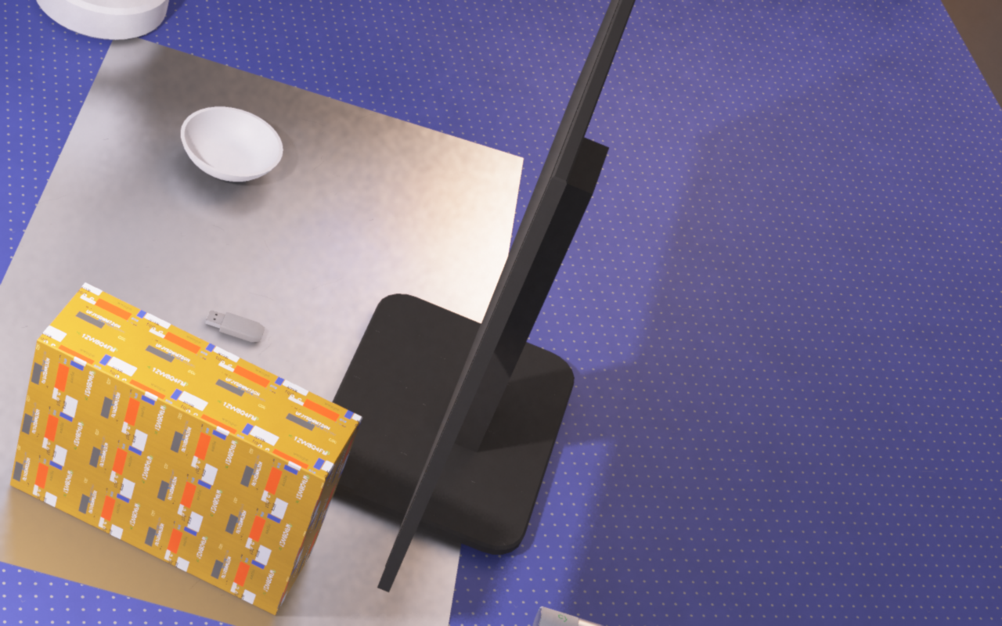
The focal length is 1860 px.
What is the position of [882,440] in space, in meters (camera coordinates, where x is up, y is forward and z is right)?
(-0.108, 1.573, 0.322)

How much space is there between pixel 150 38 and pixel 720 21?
62.1 cm

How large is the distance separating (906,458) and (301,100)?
61.1cm

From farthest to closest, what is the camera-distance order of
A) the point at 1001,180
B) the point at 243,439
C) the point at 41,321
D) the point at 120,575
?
the point at 1001,180 → the point at 41,321 → the point at 120,575 → the point at 243,439

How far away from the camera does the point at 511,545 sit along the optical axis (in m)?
1.36

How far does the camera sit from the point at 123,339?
1.20m

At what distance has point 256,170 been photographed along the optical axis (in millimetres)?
1564

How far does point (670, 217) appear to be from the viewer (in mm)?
1699

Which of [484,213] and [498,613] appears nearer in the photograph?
[498,613]

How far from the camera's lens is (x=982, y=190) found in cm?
188.0

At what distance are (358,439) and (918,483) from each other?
48.5 centimetres

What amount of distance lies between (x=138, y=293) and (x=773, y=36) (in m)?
0.82

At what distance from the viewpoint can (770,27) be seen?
1.97 m

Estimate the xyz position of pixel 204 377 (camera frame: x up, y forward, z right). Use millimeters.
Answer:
(-41, 1194, -190)

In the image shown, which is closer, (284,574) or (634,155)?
(284,574)

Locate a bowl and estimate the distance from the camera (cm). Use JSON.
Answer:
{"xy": [231, 143], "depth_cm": 158.1}

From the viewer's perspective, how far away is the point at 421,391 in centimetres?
143.7

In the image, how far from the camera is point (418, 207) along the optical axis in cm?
160.2

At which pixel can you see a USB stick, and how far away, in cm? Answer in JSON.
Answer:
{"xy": [236, 325], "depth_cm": 143.1}
